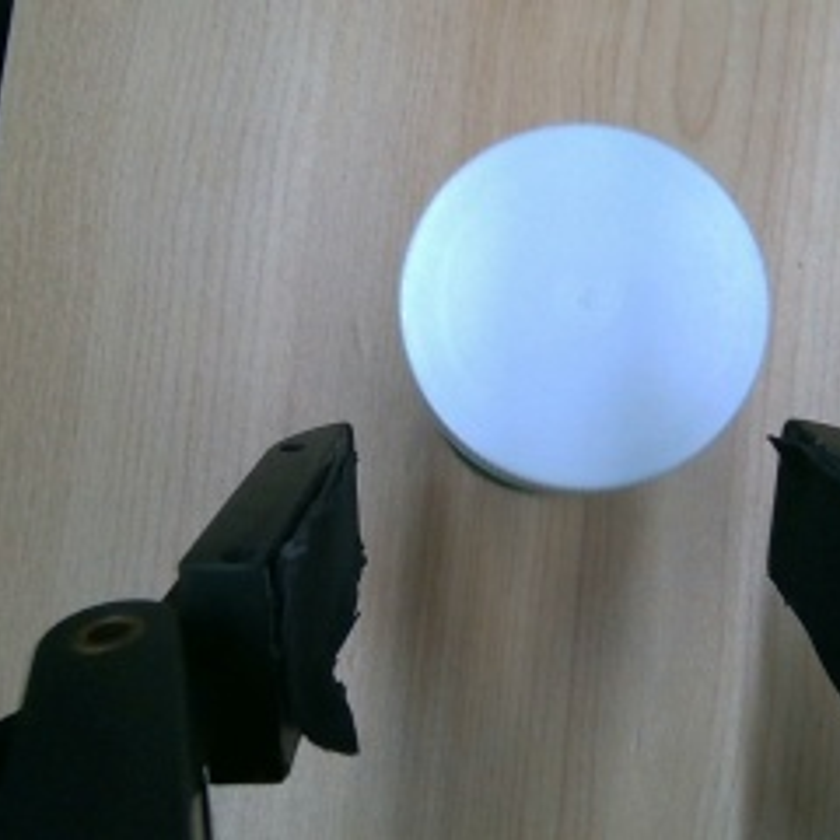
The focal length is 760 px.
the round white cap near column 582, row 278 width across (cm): 3.9
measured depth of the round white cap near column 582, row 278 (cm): 8.0
